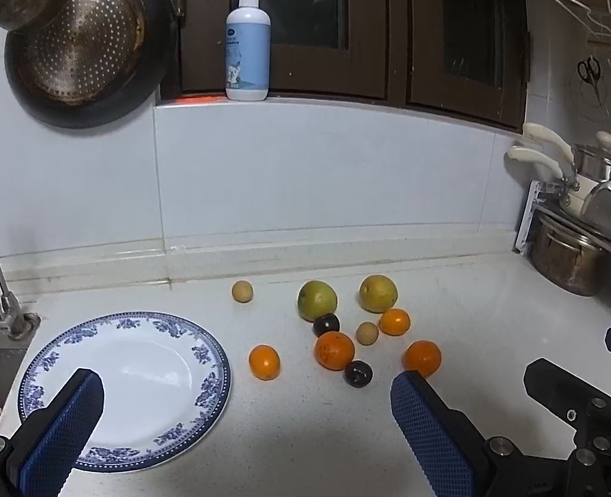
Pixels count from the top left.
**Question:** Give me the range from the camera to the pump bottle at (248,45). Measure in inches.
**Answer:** The pump bottle at (248,45) sits about 15.5 inches away.

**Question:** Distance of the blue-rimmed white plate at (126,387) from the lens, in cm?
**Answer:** Roughly 28.5 centimeters from the viewpoint.

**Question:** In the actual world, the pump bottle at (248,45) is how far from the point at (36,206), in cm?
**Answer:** They're about 36.2 centimeters apart.

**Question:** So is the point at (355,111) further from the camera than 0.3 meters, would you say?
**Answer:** Yep

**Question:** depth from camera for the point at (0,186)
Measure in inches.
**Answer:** I'd estimate 13.5 inches.

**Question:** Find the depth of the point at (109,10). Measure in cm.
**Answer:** It's about 27.8 centimeters away.

